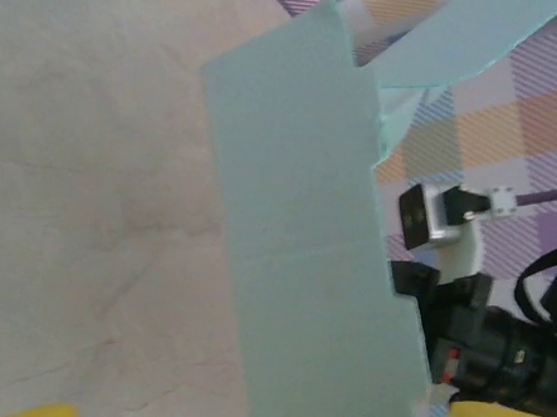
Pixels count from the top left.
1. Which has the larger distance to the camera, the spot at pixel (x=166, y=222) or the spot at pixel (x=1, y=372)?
The spot at pixel (x=166, y=222)
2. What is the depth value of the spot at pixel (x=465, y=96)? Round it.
Approximately 0.80 m
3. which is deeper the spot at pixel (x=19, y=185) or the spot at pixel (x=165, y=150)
The spot at pixel (x=165, y=150)
